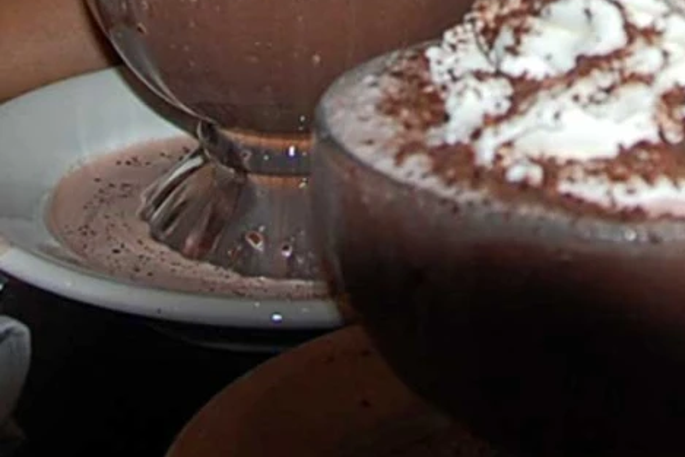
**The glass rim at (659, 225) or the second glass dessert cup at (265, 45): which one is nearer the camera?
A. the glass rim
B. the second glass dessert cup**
A. the glass rim

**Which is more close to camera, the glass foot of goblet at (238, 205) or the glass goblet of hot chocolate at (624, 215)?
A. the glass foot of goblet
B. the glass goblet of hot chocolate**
B. the glass goblet of hot chocolate

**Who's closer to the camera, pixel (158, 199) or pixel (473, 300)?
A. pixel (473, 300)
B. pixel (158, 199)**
A. pixel (473, 300)

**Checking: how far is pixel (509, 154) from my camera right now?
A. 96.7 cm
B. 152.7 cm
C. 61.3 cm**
C. 61.3 cm

